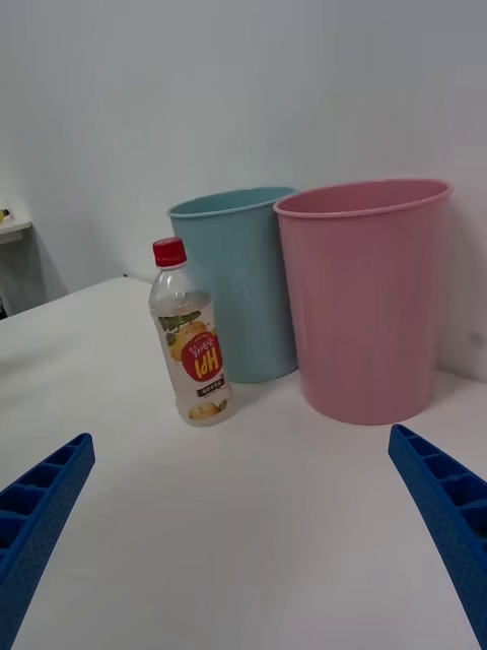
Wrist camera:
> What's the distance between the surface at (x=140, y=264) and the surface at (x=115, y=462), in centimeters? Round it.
~64 centimeters
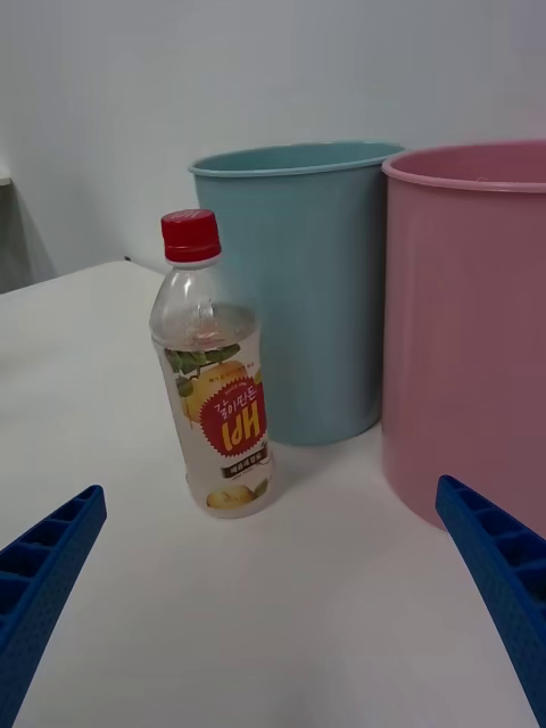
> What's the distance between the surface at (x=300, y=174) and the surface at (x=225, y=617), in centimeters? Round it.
~27 centimeters
